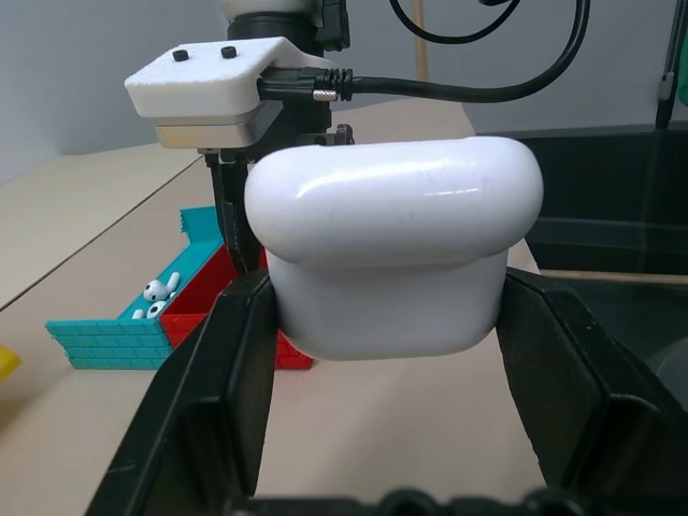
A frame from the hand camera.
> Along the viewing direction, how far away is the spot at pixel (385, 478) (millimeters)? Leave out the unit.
144
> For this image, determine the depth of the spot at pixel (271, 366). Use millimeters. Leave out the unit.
91
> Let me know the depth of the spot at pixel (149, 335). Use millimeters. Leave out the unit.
211
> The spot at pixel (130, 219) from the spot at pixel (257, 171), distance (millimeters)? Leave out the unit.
428
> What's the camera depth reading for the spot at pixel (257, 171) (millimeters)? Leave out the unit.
73
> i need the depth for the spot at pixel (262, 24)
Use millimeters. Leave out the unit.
188
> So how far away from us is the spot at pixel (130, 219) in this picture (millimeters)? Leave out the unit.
444
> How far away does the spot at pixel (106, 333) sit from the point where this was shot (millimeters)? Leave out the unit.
215
